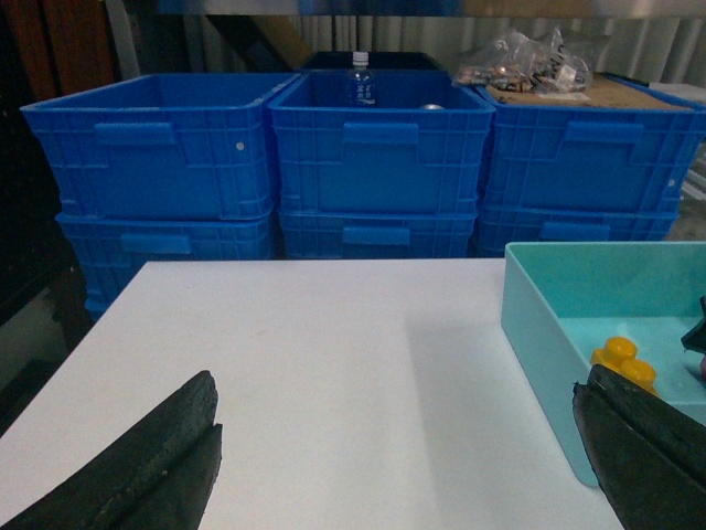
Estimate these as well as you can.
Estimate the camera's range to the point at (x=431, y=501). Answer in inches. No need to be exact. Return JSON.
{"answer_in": 13}
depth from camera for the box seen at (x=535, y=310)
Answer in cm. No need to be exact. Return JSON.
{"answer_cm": 41}
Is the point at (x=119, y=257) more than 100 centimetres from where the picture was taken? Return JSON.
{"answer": false}
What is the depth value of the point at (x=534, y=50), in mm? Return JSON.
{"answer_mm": 797}
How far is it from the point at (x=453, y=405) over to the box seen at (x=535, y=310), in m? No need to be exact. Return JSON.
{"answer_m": 0.12}
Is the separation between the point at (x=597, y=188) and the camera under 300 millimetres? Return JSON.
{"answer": false}
